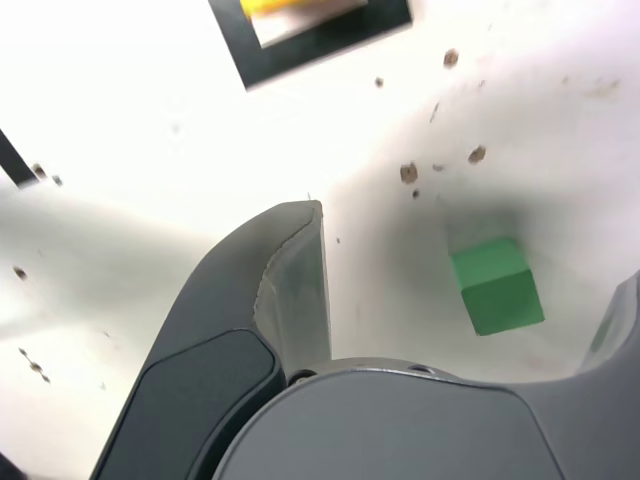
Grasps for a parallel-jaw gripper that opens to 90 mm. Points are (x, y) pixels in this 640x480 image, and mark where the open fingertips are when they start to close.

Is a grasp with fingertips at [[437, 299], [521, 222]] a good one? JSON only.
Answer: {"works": true}

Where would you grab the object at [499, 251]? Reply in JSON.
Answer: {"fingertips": [[442, 291], [541, 263]]}

